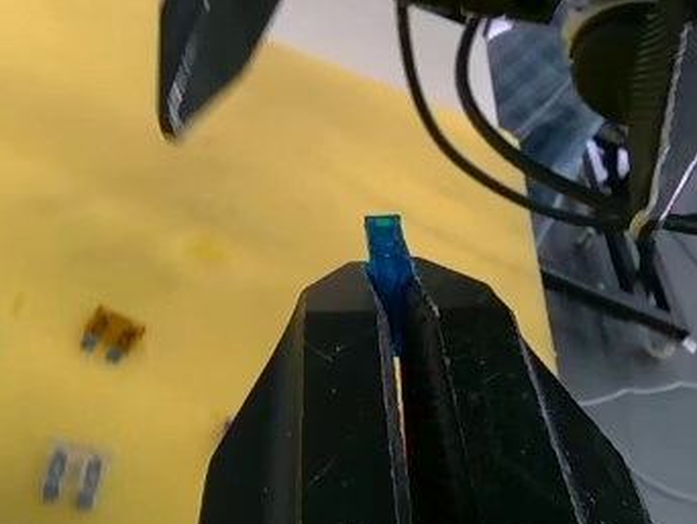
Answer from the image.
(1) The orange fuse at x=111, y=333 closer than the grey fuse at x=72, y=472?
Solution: no
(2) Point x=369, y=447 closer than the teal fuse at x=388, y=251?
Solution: yes
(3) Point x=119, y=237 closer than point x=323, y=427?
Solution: no
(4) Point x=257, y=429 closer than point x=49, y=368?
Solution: yes
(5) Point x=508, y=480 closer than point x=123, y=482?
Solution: yes
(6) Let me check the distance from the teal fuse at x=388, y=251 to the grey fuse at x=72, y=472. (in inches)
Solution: They're about 6.7 in apart.
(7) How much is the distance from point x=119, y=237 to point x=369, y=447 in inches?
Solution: Around 10.6 in.
